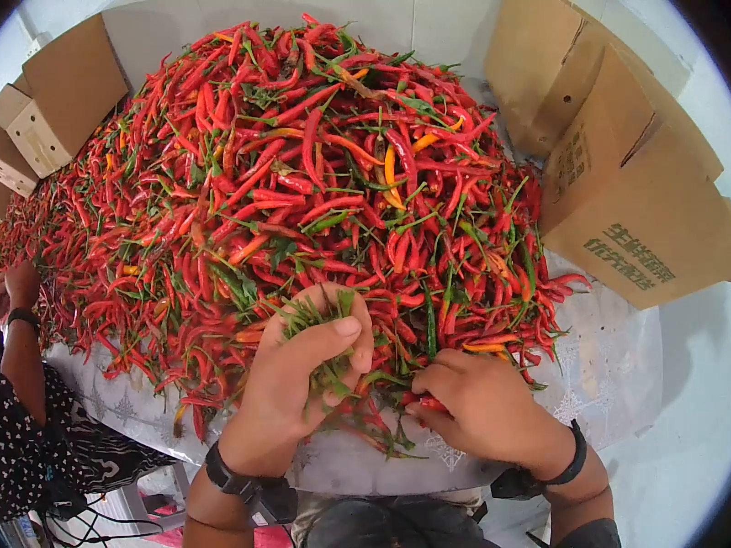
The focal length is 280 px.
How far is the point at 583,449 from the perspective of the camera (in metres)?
0.169

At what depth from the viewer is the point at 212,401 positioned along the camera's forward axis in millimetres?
258

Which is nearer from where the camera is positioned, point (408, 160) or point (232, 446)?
point (232, 446)

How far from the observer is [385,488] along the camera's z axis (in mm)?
236

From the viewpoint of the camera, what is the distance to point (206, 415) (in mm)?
256

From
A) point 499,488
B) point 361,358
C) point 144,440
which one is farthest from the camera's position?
point 144,440

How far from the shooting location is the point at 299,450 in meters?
0.250

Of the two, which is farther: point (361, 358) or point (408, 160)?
point (408, 160)

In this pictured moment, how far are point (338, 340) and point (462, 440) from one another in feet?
0.434

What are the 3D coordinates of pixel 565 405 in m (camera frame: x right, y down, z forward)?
(0.259, 0.164, 0.261)

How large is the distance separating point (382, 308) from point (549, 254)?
260 millimetres

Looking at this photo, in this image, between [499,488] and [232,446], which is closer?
[232,446]

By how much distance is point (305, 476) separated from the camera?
9.46 inches

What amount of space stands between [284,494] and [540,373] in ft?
0.990

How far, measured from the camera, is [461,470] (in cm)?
24.1

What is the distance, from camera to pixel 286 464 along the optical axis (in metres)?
0.191

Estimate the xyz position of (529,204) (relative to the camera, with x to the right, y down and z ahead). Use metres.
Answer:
(0.232, -0.098, 0.339)

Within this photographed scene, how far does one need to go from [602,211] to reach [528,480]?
292 mm

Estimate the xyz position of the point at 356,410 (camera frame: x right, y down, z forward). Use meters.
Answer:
(-0.008, 0.136, 0.259)

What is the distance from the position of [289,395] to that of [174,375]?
0.209 metres

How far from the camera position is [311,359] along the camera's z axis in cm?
14.4

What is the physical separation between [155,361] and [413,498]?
0.424 meters

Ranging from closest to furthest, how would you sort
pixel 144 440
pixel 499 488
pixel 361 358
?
pixel 361 358 → pixel 499 488 → pixel 144 440
